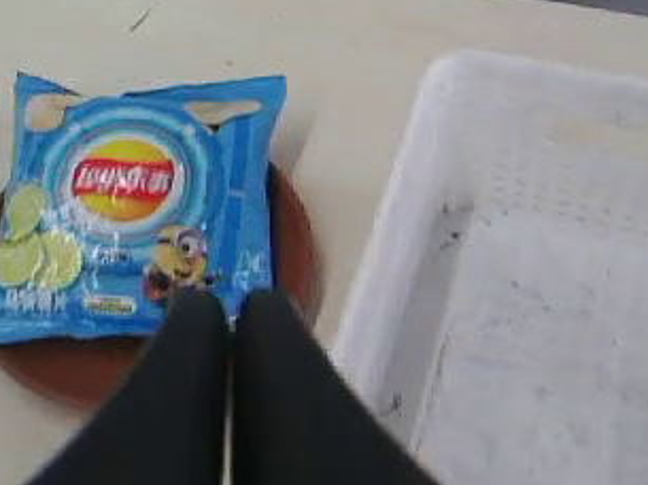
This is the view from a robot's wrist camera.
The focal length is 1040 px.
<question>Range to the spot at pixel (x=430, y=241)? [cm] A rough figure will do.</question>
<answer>The camera is 47 centimetres from the spot at pixel (x=430, y=241).</answer>
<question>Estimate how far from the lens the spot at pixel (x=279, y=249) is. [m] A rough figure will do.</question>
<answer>About 0.46 metres.</answer>
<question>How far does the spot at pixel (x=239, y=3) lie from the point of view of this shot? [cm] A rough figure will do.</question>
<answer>The camera is 56 centimetres from the spot at pixel (x=239, y=3).</answer>
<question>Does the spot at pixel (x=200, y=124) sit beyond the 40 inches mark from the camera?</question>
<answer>No.</answer>
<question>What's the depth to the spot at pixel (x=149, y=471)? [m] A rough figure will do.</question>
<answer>It's roughly 0.08 metres from the lens.</answer>
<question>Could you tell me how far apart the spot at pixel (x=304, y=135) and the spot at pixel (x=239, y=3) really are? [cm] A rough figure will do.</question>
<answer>Looks like 10 centimetres.</answer>
